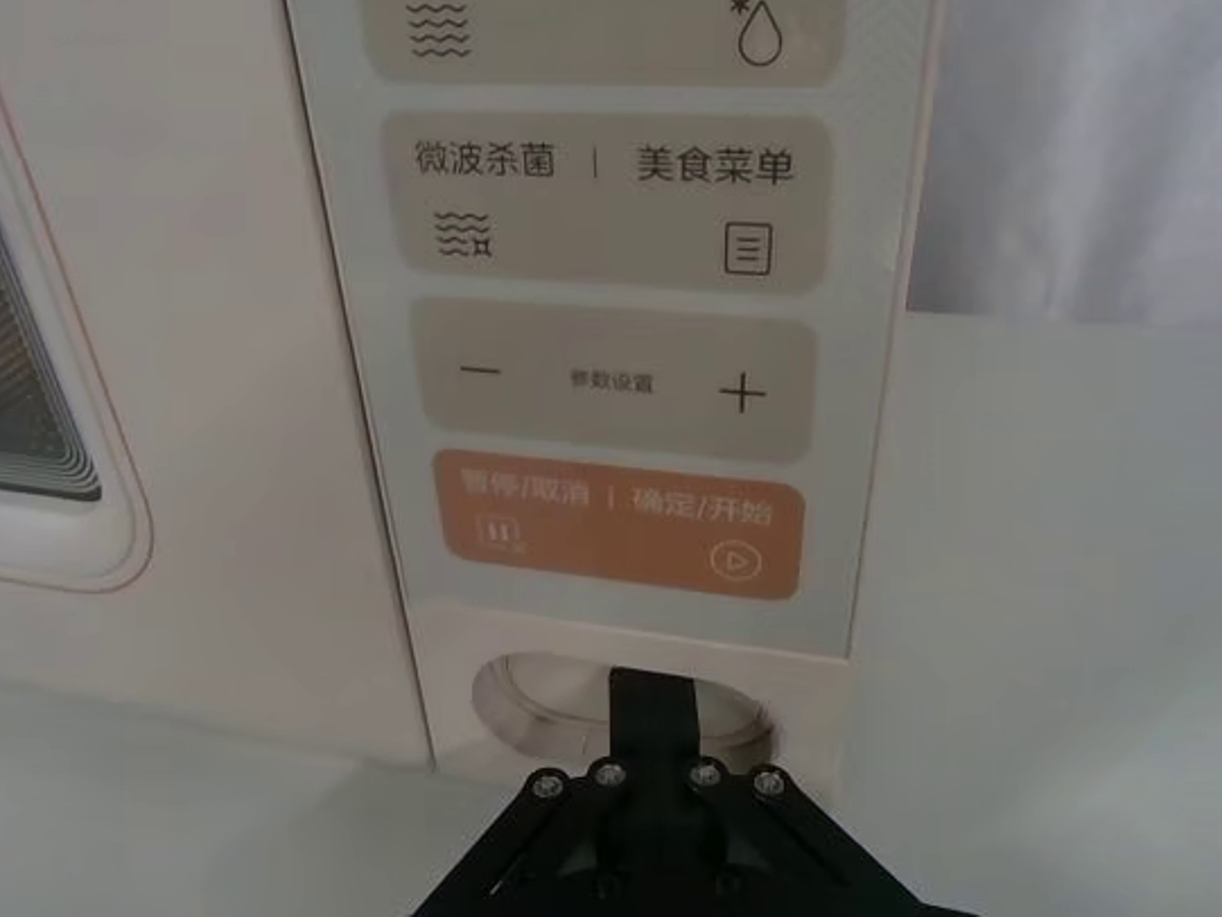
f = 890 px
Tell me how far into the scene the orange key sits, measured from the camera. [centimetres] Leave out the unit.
14.0

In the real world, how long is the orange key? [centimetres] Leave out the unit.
5.8

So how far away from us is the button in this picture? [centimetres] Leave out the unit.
16.7

